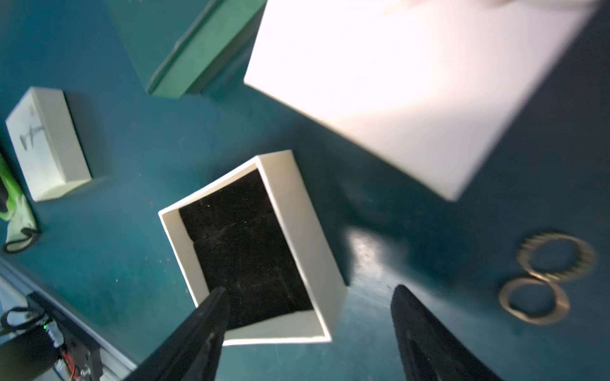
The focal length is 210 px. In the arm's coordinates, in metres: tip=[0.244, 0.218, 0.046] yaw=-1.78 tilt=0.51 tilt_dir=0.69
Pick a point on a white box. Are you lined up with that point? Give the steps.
White box: pixel (318, 271)
Spot straight below the gripper: (306, 304)
Offset right in the picture ≈ 0.001 m
Offset up in the picture ≈ 0.008 m
Picture right, in the arm's axes = (cos(yaw), sin(yaw)) = (cos(-1.78), sin(-1.78)) = (-0.208, -0.978)
Picture up, in the arm's axes = (-sin(yaw), cos(yaw)) = (0.978, -0.208)
Move = offset right × picture right + offset up × picture up = 0.001 × (-0.208, -0.978) + 0.008 × (0.978, -0.208) = (0.008, -0.003) m
Target = tip + move = (0.244, 0.218) + (0.008, -0.003) = (0.252, 0.215) m
Length of the move = √(0.008² + (-0.003)²) = 0.009 m
Lined up (within 0.02 m)? 0.009 < 0.02, so yes
